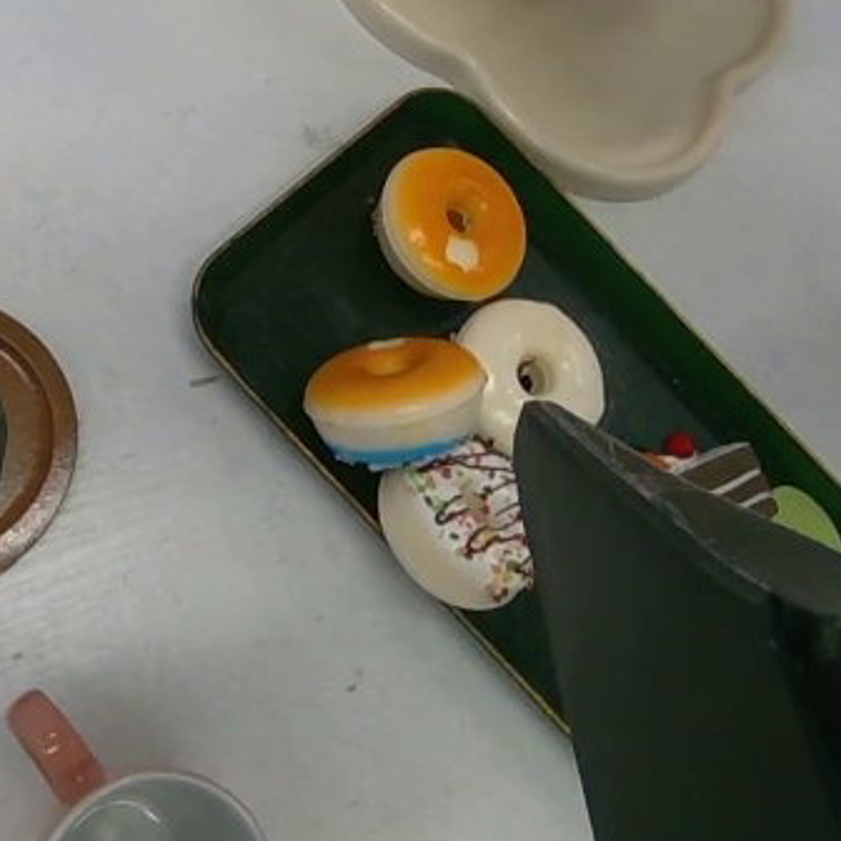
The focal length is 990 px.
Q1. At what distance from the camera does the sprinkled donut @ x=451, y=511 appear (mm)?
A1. 355 millimetres.

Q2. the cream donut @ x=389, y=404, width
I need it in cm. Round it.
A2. 7 centimetres.

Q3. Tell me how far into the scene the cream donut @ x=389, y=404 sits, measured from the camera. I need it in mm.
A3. 354 millimetres.

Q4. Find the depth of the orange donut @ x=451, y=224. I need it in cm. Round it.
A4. 42 centimetres.

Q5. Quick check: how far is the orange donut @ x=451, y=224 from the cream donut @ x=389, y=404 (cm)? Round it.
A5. 10 centimetres.

